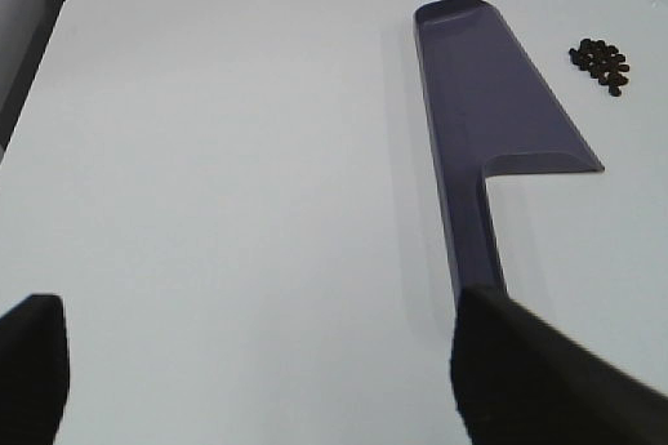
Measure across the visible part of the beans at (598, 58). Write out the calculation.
Actual size ≈ 5.5 cm
Opposite edges: (579, 42), (627, 83)
Apparent size = sqrt((627 - 579)^2 + (83 - 42)^2) = 63 px
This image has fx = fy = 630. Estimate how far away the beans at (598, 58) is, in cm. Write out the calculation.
Distance = focal length * actual size / apparent size = 630 * 5.5 / 63 = 55.0 cm
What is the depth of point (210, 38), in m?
0.615
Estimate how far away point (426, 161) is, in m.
0.478
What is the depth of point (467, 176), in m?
0.459
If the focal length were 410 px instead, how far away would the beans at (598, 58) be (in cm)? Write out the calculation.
Distance = focal length * actual size / apparent size = 410 * 5.5 / 63 = 35.8 cm
